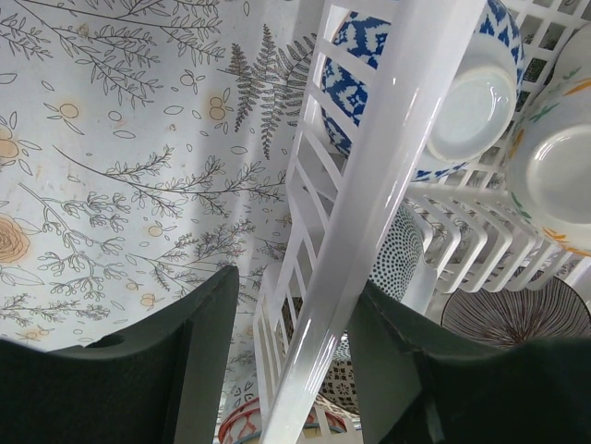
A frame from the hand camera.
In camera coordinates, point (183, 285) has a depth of 0.287 m.
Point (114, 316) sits 0.289 m from the camera.
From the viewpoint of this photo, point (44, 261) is 0.245 m away.
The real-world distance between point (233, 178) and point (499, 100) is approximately 0.161 m.
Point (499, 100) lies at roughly 0.176 m from the camera.
